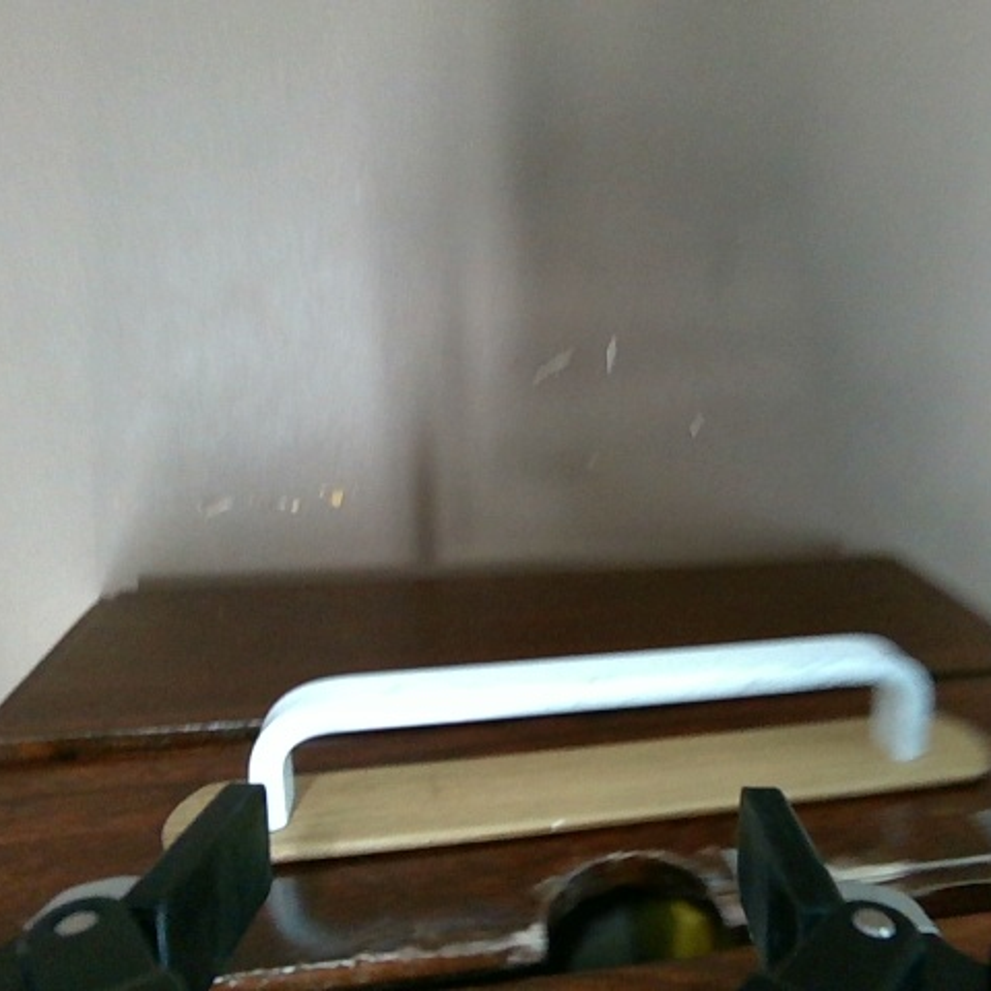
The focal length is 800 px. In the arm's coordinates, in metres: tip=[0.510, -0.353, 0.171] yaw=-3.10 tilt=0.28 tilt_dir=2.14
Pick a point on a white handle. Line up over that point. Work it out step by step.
White handle: at (469, 692)
Spot straight below the gripper: (467, 518)
Offset right in the image ~ -0.005 m
Offset up in the image ~ 0.012 m (measured in the arm's xy plane; from this camera angle, the point appears below the landing spot)
Image right, in the arm's axes = (cos(yaw), sin(yaw)) = (cos(-3.10), sin(-3.10)) = (-0.999, -0.042)
Image up, in the arm's axes = (-sin(yaw), cos(yaw)) = (0.042, -0.999)
Move = offset right * image right + offset up * image up = -0.005 * (-0.999, -0.042) + 0.012 * (0.042, -0.999) = (0.005, -0.012) m
New position = tip + move = (0.510, -0.353) + (0.005, -0.012) = (0.515, -0.365) m
Length of the move = sqrt(0.005**2 + (-0.012)**2) = 0.013 m
Lined up before moving (within 0.02 m)? 0.013 < 0.02, so yes
